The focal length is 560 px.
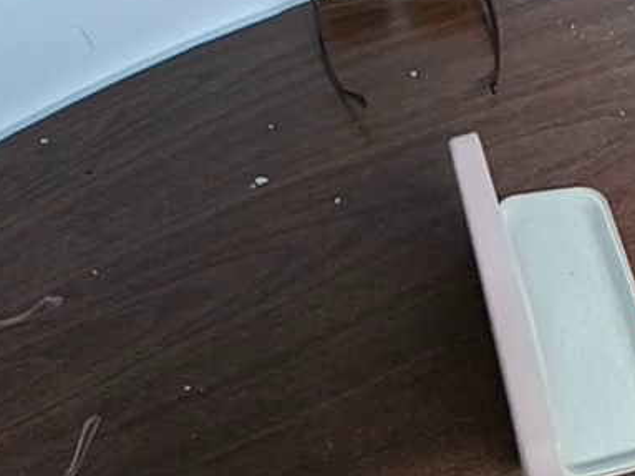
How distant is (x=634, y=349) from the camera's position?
25.7 centimetres

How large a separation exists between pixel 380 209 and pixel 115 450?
8.32 inches

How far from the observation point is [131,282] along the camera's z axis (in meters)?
0.343

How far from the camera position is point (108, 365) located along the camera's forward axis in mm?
316

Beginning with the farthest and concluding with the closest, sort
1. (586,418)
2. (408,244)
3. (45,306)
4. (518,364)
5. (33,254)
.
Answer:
(33,254) → (45,306) → (408,244) → (586,418) → (518,364)

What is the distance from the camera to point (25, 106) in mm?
469

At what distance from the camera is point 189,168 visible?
38.5 cm

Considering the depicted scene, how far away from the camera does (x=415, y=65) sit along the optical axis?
400 millimetres

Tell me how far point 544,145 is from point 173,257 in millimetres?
251

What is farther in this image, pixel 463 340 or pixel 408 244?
pixel 408 244

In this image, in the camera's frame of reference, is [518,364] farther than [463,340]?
No

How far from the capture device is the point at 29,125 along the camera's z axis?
0.455 metres

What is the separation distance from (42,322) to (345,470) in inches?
8.68

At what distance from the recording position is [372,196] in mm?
344

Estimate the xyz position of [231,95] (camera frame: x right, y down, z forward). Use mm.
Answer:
(-67, -109, 418)

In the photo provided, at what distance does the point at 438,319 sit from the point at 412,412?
53 millimetres

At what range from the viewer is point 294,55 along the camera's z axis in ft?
1.410

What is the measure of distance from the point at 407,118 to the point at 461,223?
9.2 centimetres

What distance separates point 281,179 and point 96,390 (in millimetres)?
177

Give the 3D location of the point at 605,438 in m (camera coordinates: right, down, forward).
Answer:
(0.140, 0.100, 0.237)

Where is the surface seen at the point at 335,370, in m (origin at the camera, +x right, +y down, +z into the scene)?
(0.009, 0.070, 0.289)

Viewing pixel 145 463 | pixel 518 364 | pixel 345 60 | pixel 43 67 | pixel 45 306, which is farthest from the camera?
pixel 43 67

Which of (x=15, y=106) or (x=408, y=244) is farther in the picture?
(x=15, y=106)
